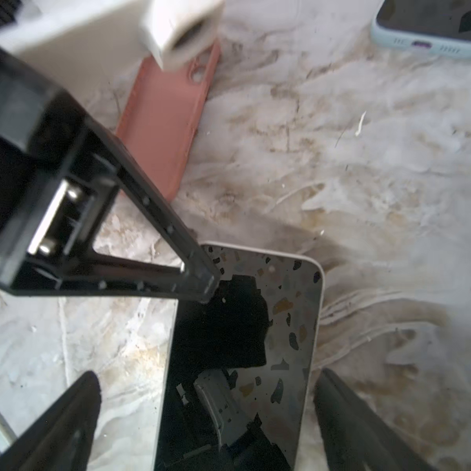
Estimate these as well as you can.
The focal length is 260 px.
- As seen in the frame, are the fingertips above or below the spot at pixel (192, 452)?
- above
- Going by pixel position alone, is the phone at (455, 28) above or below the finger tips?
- above
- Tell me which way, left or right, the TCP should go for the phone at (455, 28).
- right
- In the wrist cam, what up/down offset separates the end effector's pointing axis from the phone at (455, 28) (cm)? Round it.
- up: 12 centimeters
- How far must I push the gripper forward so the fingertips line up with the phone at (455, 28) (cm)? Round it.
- approximately 14 centimeters
